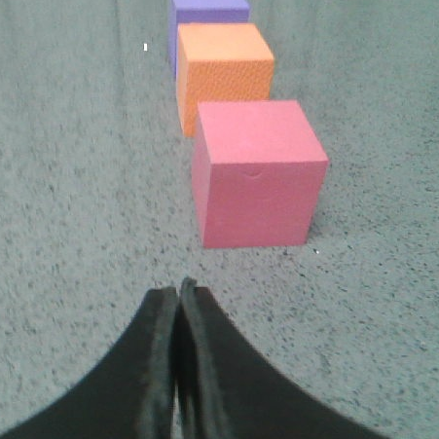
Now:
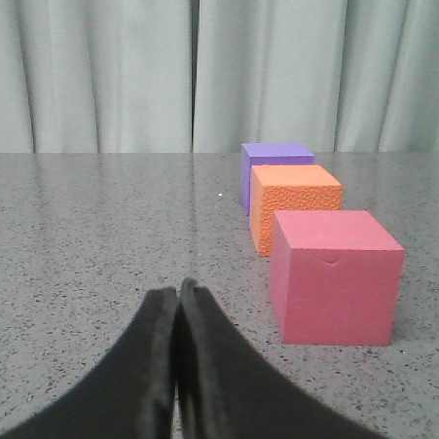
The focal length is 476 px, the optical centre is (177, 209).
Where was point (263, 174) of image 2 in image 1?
[189, 42]
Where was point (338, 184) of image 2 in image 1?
[270, 57]
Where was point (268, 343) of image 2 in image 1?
[188, 250]
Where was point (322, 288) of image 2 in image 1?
[243, 200]
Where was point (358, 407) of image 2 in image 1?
[269, 318]
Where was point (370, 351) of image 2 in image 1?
[286, 253]
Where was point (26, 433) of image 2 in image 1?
on the gripper
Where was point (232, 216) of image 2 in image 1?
[157, 80]
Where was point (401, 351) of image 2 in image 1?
[315, 251]
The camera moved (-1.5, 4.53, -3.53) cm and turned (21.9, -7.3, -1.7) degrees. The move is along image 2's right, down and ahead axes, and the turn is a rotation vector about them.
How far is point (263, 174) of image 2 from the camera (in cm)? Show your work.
Same point in image 1: (189, 42)
Lens distortion: small
Corrected for the turn = (189, 42) rotated by (-21.9, 7.3, 1.7) degrees = (251, 231)
Disparity in y = 231 − 174 = 57 px
Pixels from centre = 231 − 209 = 22 px
Depth = (focal length × move down − pixels from centre × move ahead) / disparity = (476 × 4.53 − 22 × (-3.53)) / 57 = (2156.28 − (-77.66)) / 57 = 2233.94 / 57 = 39.2 cm
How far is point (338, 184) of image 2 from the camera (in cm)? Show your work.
Same point in image 1: (270, 57)
Lens distortion: small
Corrected for the turn = (270, 57) rotated by (-21.9, 7.3, 1.7) degrees = (332, 246)
Disparity in y = 246 − 184 = 62 px
Pixels from centre = 246 − 209 = 37 px
Depth = (focal length × move down − pixels from centre × move ahead) / disparity = (476 × 4.53 − 37 × (-3.53)) / 62 = (2156.28 − (-130.61)) / 62 = 2286.89 / 62 = 36.9 cm
